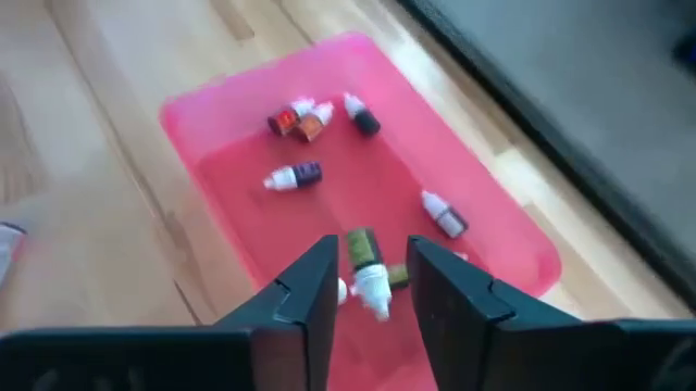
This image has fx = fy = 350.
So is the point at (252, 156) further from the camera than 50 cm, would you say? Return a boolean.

False

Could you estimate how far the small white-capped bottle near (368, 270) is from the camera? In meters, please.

0.263 m

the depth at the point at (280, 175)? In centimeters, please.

29.5 cm

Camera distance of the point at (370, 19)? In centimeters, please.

41.7 cm

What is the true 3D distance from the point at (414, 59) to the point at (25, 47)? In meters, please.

0.380 m

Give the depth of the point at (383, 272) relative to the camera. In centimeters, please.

26.6 cm

